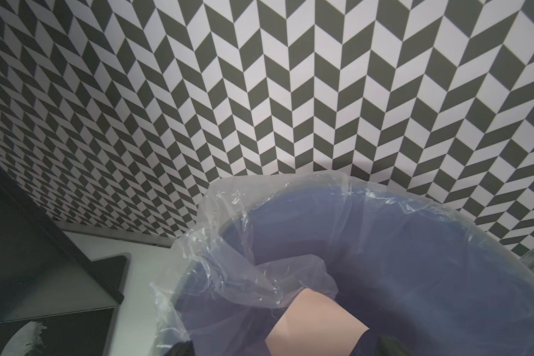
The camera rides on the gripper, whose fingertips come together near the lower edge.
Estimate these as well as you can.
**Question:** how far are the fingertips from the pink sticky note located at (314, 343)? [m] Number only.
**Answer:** 0.143

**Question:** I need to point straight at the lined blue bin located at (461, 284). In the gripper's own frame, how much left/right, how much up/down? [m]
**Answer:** right 0.154 / down 0.044

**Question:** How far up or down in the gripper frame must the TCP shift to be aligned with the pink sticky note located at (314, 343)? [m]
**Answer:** down 0.109

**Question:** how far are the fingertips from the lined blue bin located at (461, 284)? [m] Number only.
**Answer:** 0.181

